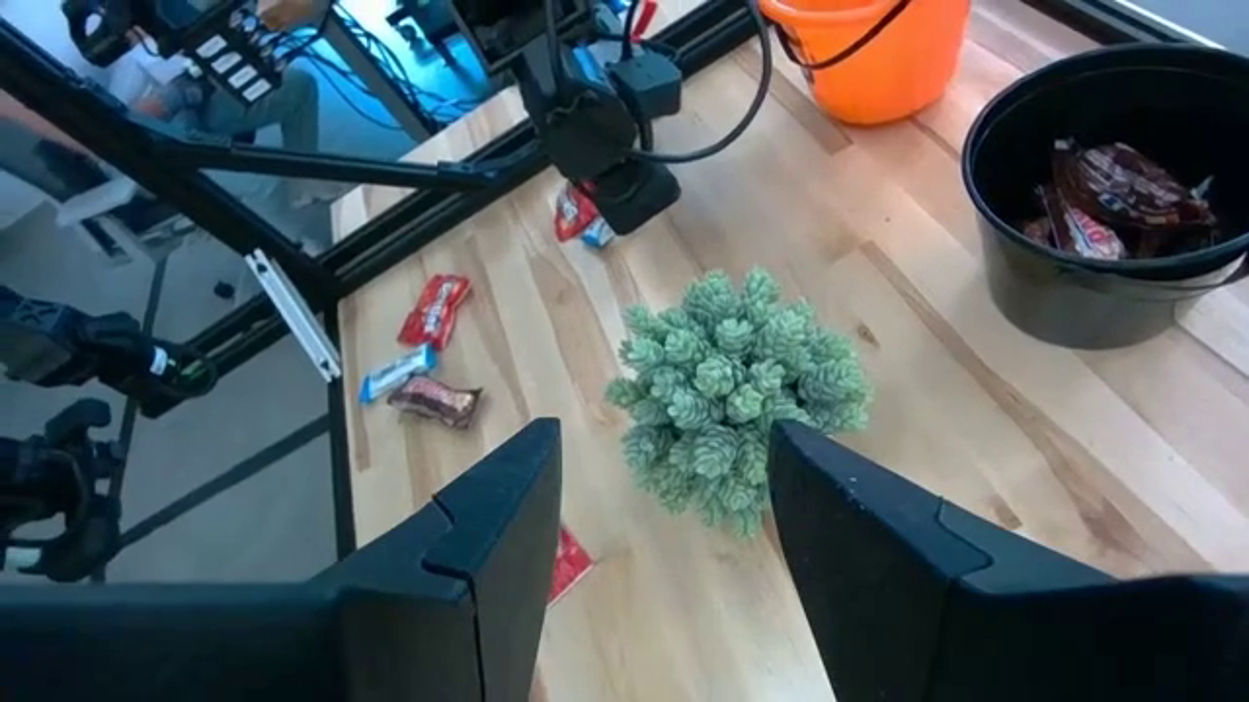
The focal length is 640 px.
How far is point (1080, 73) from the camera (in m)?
0.357
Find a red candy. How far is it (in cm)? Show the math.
Pixel: (432, 320)
Edge pixels: (421, 344), (450, 276)
Apparent span = √((450 - 421)² + (344 - 276)²) = 74 px
Physical span ≈ 7.6 cm
Depth = focal length × physical span / apparent span = 640 × 7.6 / 74 = 65.7 cm
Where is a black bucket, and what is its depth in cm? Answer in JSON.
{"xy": [1152, 96], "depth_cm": 35.2}
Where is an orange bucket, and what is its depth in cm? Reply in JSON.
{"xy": [873, 47], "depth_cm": 44.2}
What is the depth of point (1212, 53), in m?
0.322
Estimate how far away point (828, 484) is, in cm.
8.1
